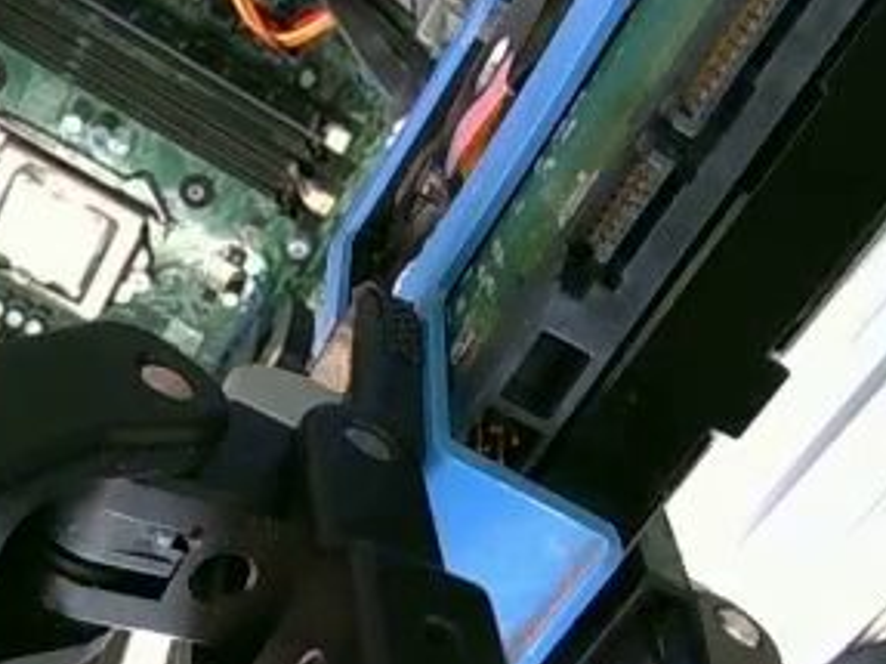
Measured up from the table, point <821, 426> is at 0.0 cm.
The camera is 41.9 cm above the table.
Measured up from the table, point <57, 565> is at 33.1 cm.
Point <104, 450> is 33.1 cm above the table.
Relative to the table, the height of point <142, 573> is 32.9 cm.
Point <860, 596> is 0.0 cm above the table.
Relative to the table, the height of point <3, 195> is 1.7 cm.
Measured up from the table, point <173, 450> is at 32.6 cm.
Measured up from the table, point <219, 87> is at 2.2 cm.
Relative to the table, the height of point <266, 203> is 1.5 cm.
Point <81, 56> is 1.8 cm above the table.
